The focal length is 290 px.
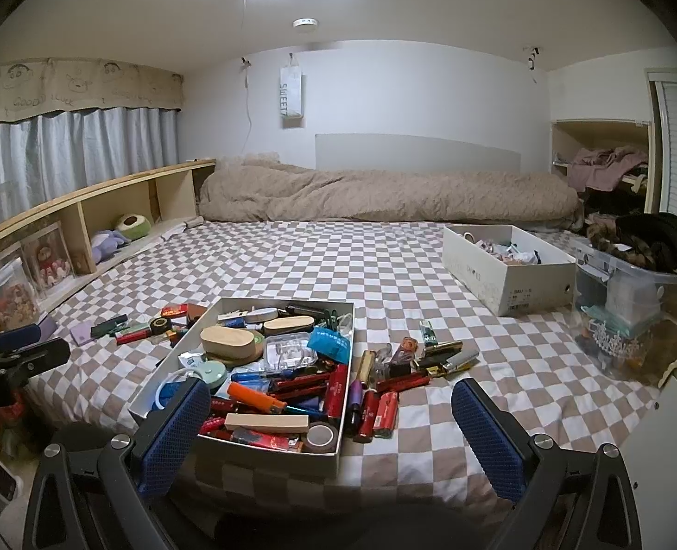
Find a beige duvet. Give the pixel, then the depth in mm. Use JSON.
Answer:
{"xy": [376, 195], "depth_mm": 1227}

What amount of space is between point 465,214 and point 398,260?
0.522m

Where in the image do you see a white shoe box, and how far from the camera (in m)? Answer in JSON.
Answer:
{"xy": [510, 269], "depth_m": 0.488}

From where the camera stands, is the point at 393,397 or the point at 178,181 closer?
the point at 393,397

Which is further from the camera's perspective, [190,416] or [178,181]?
[178,181]

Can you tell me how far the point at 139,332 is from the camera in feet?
1.531

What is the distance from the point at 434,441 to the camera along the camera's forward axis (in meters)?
0.272

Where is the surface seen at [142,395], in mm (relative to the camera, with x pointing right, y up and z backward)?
(-261, -154, -290)

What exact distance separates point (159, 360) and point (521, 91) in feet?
6.441

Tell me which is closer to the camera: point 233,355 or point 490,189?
point 233,355

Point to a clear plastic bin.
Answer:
(626, 299)

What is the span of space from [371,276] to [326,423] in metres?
0.476

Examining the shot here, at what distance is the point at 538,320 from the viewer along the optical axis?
1.619 ft

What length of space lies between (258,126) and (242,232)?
73.1 centimetres

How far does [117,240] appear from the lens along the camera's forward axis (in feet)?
2.739

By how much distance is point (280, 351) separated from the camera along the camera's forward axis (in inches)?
15.41

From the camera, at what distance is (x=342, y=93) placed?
1304 mm

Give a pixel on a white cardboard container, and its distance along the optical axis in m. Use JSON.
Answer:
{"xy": [260, 459], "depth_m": 0.244}

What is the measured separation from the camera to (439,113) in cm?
128.5

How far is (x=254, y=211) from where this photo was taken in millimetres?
1251

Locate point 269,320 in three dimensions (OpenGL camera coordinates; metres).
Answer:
(-0.118, -0.078, -0.476)
